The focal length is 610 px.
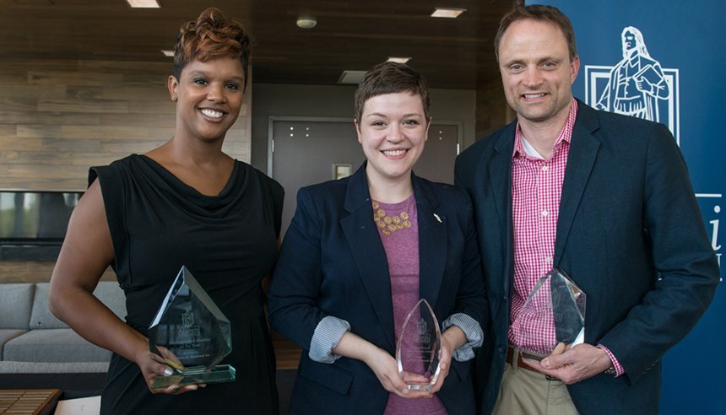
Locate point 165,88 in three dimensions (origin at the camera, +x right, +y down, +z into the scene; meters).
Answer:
(-2.00, -1.20, 6.21)

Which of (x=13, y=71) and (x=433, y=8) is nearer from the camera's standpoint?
(x=433, y=8)

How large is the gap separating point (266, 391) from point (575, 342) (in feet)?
2.60

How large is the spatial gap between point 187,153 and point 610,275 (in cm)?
116

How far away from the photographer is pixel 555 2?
222 cm

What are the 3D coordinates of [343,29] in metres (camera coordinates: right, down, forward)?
(-0.17, -1.52, 5.25)

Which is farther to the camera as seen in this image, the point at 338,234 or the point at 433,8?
the point at 433,8

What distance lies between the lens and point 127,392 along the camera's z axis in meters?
1.45

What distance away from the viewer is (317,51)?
20.0 ft

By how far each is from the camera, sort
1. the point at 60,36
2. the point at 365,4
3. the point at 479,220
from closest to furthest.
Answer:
the point at 479,220 → the point at 365,4 → the point at 60,36

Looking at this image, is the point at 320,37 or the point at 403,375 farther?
the point at 320,37

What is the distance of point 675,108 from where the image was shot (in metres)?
2.28

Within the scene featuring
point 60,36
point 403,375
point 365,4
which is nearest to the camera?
point 403,375

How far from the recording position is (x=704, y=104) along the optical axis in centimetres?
229

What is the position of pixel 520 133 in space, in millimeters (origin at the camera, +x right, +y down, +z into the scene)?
(474, -222, 1847)

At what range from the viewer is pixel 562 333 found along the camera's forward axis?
59.2 inches

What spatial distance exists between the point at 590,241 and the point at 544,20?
0.63m

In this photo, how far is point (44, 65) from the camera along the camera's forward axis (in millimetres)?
6230

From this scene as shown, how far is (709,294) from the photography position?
5.29 feet

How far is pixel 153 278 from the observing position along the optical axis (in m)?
1.43

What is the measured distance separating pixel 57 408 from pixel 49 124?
15.4ft

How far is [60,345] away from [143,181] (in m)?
4.19

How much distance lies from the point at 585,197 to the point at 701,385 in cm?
110
